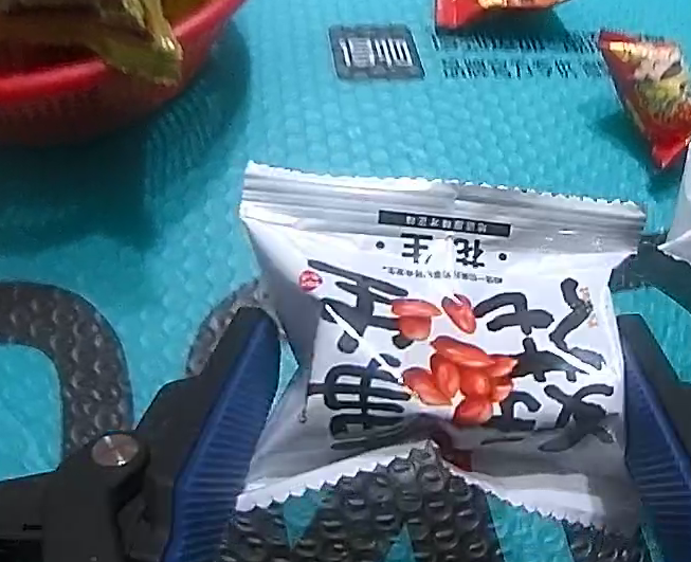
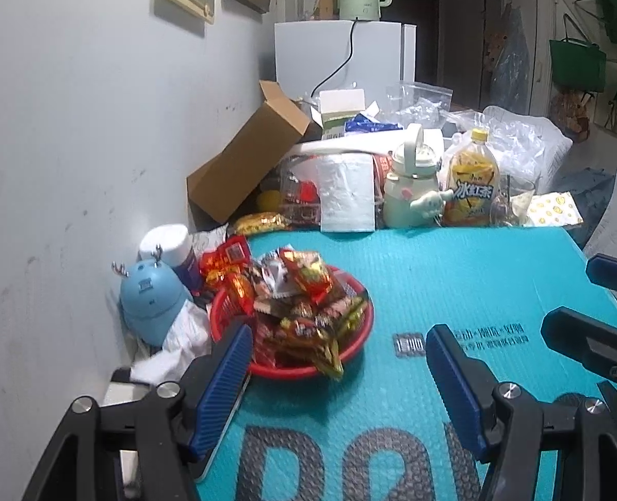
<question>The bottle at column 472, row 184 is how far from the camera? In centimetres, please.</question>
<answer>roughly 49.5 centimetres</answer>
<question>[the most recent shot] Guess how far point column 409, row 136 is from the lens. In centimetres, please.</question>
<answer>roughly 46.3 centimetres</answer>
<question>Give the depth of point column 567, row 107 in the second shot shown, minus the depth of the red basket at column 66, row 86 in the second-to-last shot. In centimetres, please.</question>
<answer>121.2 centimetres</answer>
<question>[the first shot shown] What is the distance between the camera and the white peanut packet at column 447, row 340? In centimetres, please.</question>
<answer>roughly 10.5 centimetres</answer>
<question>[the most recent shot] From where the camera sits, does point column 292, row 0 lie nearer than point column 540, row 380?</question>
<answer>nope</answer>
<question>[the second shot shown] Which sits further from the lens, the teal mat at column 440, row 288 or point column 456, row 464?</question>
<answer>the teal mat at column 440, row 288</answer>
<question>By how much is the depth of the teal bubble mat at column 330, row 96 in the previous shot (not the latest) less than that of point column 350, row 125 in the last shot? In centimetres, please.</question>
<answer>43.2 centimetres</answer>
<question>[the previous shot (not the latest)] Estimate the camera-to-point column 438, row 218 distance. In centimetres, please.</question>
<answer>roughly 11.8 centimetres</answer>
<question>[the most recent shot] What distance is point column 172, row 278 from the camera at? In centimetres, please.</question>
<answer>roughly 34.9 centimetres</answer>
